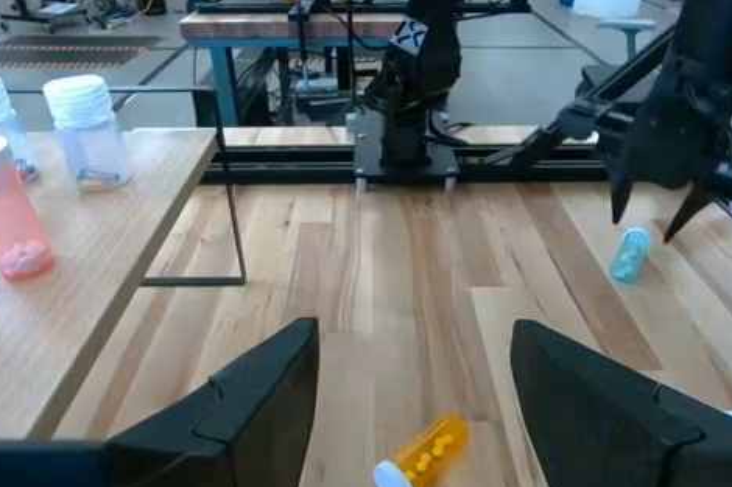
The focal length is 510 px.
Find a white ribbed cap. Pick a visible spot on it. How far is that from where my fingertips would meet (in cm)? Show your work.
Where the fingertips would meet: pixel (425, 344), depth ≈ 11.0 cm
White ribbed cap: pixel (80, 101), depth ≈ 28.7 cm
Ahead = object depth − fingertip depth = 28.7 − 11.0 = 17.7 cm
Right of the fingertips ≈ -18.1 cm
Down from the fingertips ≈ -10.8 cm
Distance = √(ahead² + right² + down²) = √(17.7² + (-18.1)² + (-10.8)²) = 27.5 cm
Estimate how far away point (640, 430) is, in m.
0.064
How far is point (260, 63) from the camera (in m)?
2.262
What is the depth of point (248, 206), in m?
0.591
